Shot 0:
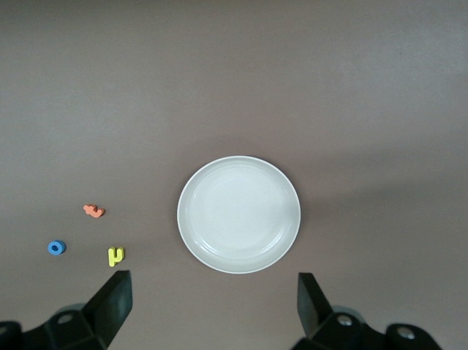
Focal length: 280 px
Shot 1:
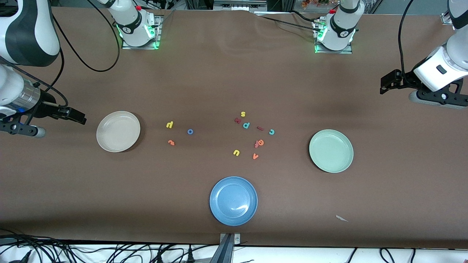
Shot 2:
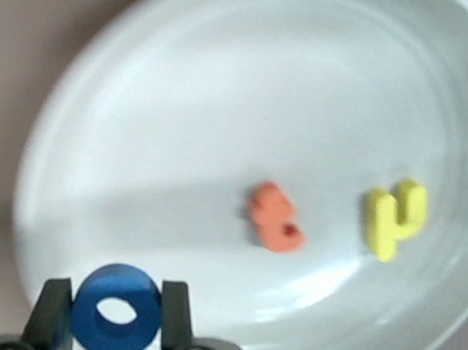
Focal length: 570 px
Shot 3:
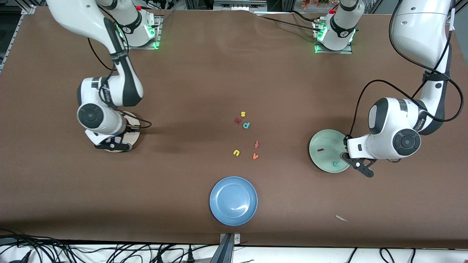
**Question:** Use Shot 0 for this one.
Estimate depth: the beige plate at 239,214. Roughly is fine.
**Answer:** Seen from the camera, the beige plate at 239,214 lies at a depth of 48 cm.

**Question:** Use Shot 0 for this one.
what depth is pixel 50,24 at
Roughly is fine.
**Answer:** Pixel 50,24 lies at roughly 43 cm from the camera.

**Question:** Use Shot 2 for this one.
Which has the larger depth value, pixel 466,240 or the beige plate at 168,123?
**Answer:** Measured from the camera, the farther of pixel 466,240 and the beige plate at 168,123 is pixel 466,240.

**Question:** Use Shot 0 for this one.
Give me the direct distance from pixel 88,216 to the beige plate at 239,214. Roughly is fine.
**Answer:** Straight-line distance, pixel 88,216 to the beige plate at 239,214: 26 cm.

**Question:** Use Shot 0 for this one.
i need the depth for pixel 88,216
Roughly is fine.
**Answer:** Seen from the camera, pixel 88,216 lies at a depth of 48 cm.

